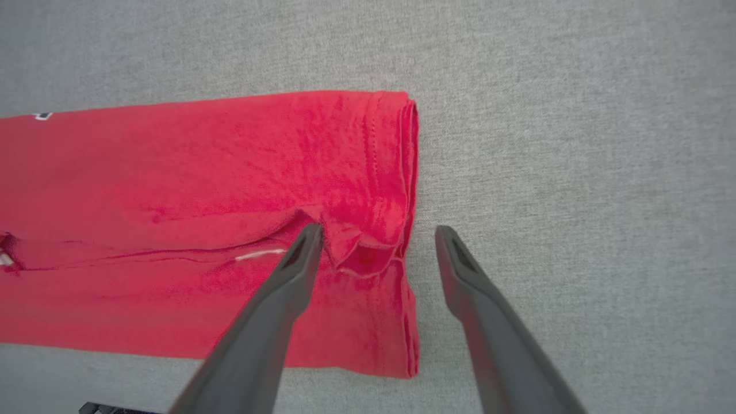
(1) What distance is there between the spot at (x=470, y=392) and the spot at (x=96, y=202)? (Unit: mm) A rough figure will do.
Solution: 232 millimeters.
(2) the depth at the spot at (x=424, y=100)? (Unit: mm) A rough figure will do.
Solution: 139 millimeters.
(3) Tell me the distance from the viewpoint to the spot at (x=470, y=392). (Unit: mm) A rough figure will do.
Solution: 140 millimeters.
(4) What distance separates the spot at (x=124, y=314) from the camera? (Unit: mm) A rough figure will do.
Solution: 164 millimeters.
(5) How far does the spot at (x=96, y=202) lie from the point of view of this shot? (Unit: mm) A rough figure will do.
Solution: 159 millimeters.
